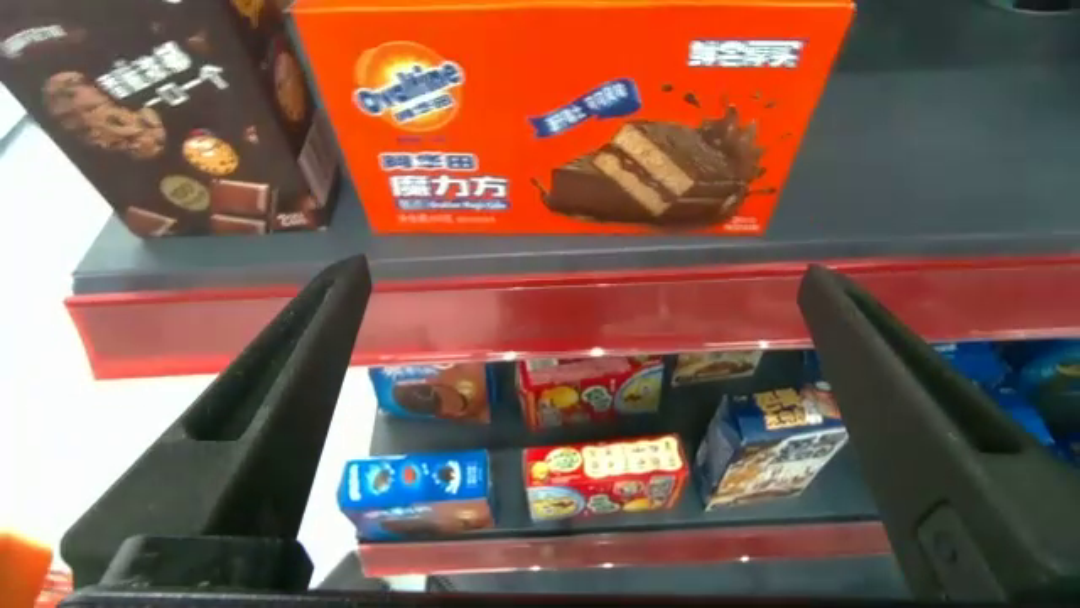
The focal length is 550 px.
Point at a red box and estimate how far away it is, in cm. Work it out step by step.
Location: (604, 478)
Endpoints: (526, 485), (688, 469)
Apparent size = sqrt((688 - 526)^2 + (485 - 469)^2) = 163 px
Physical size ≈ 14.2 cm
Depth = focal length * physical size / apparent size = 550 * 14.2 / 163 = 47.9 cm
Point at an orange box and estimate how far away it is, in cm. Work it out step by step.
Location: (549, 117)
Endpoints: (329, 117), (809, 117)
Apparent size = 809 - 329 = 480 px
Physical size ≈ 16.7 cm
Depth = focal length * physical size / apparent size = 550 * 16.7 / 480 = 19.1 cm
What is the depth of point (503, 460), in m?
0.57
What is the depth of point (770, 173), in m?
0.21
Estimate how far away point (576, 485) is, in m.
0.48
